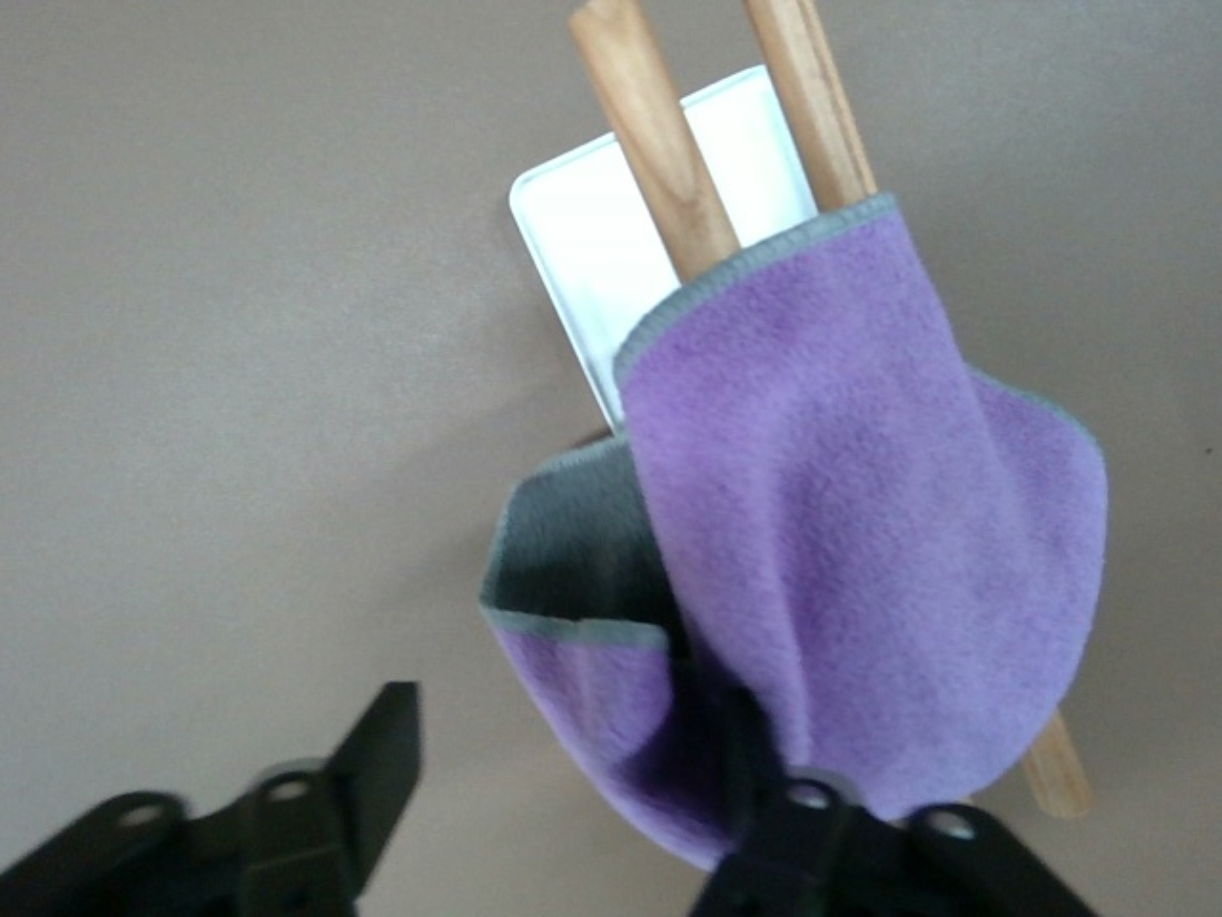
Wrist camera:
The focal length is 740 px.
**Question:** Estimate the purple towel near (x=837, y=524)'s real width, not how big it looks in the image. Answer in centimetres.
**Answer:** about 12.9 cm

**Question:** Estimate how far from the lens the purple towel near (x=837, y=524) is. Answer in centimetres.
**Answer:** about 14.6 cm

